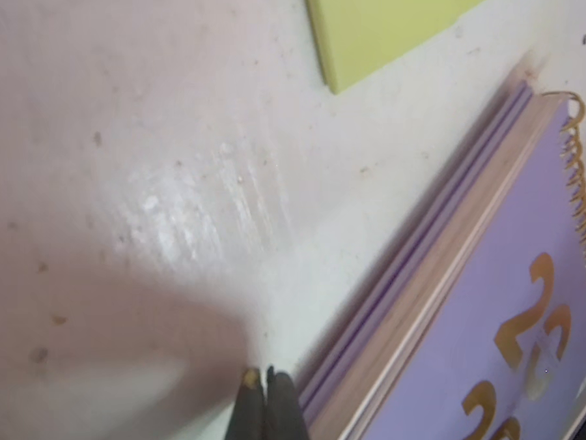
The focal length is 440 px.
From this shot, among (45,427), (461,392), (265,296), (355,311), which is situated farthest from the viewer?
(461,392)

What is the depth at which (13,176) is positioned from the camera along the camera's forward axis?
6.0 cm

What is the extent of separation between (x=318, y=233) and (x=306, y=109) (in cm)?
2.8

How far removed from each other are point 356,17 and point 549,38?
0.09 m

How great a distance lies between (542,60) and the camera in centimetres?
14.1

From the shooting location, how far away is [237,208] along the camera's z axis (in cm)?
8.7

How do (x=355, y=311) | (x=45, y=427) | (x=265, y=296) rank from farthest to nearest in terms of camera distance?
(x=355, y=311) > (x=265, y=296) > (x=45, y=427)

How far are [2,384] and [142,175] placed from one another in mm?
38

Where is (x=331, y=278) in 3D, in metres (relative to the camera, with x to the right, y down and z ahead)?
(0.009, 0.013, 0.112)

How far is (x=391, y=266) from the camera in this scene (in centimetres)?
12.4

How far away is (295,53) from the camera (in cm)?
8.2

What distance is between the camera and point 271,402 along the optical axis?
88mm

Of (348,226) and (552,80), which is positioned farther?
(552,80)

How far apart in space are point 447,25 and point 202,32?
0.06 meters

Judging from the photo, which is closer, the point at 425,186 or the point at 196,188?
the point at 196,188

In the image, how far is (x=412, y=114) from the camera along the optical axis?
110 mm

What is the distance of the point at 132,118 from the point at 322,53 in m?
0.04

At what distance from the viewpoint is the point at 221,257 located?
8.9 cm

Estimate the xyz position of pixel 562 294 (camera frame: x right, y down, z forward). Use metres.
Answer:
(0.100, 0.024, 0.179)

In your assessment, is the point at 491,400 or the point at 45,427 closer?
the point at 45,427

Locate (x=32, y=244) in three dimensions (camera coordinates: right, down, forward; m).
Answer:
(-0.040, 0.003, 0.065)

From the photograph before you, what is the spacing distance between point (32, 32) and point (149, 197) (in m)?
0.03

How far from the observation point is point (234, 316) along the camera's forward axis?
97 mm
